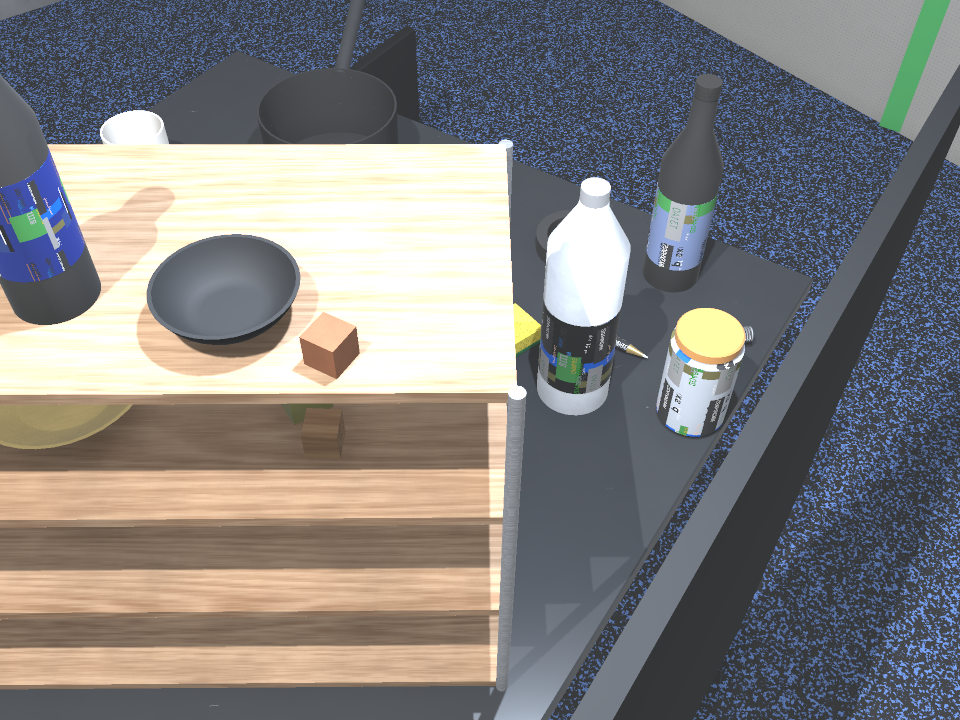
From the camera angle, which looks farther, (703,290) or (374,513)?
(703,290)

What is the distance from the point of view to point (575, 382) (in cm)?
114.1

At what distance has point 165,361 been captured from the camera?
645mm

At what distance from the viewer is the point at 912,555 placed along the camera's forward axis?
2136 mm

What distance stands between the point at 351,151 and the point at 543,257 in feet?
1.961

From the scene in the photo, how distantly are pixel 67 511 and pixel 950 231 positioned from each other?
273.5cm

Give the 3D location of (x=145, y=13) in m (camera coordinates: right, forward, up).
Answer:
(-1.237, 3.641, 1.281)

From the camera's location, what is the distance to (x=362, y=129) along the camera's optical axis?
5.078 ft

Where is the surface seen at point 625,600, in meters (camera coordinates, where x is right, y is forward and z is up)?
(0.305, 2.061, -0.503)

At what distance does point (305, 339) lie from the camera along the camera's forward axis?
0.623 meters

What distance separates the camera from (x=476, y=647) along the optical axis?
3.207 ft

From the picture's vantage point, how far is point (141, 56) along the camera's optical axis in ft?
11.306

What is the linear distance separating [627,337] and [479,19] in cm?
265.9

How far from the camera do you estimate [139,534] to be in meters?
0.894

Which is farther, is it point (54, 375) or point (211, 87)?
point (211, 87)

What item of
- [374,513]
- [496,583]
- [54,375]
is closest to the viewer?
[54,375]

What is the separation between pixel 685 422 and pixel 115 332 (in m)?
0.689

